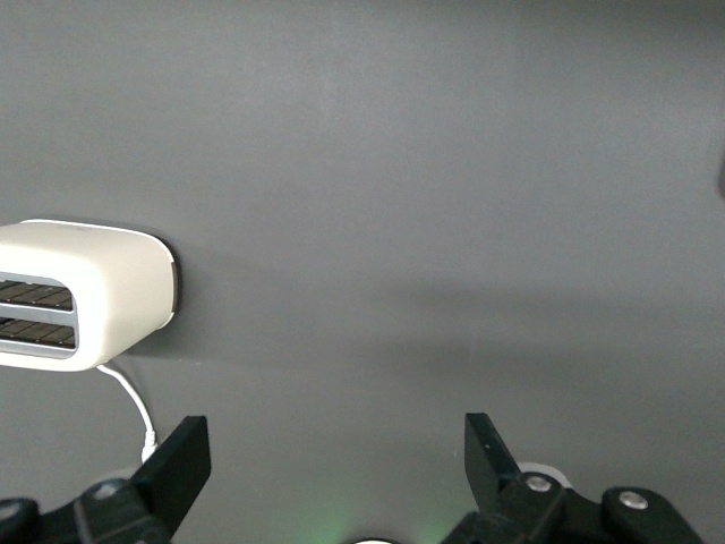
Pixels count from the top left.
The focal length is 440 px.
The real-world distance between the spot at pixel x=111, y=178 and the spot at pixel x=237, y=44 is approximately 23.5 cm.
The range from the camera to the spot at pixel x=257, y=528 is 68.3 cm.
Along the camera's viewing axis, the spot at pixel x=295, y=435 is 63.7 cm out.
Looking through the camera, the spot at pixel x=300, y=22 is about 50.3 cm away.
The camera's distance to the spot at pixel x=237, y=44 comes out to 51.4 cm.
